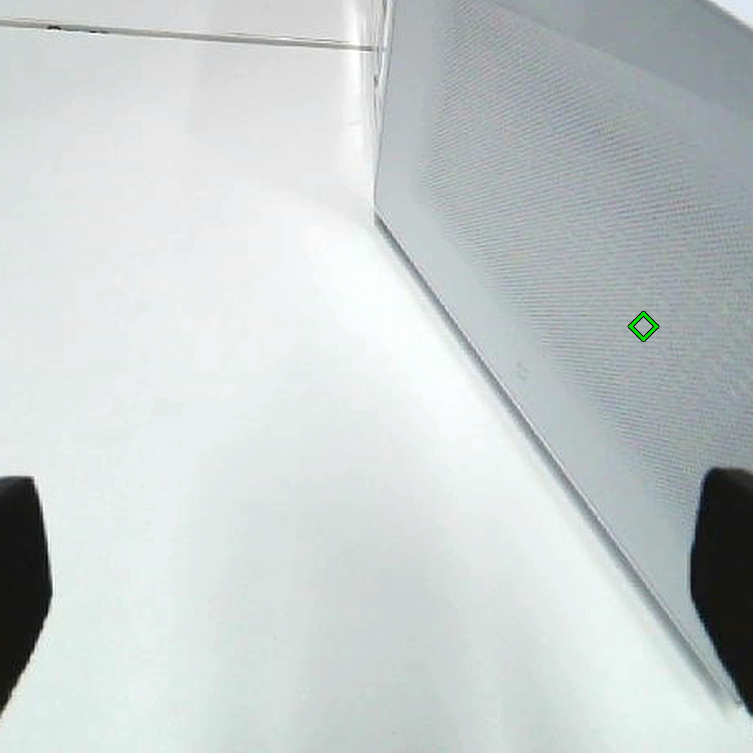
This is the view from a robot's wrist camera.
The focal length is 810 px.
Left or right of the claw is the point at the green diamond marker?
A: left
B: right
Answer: B: right
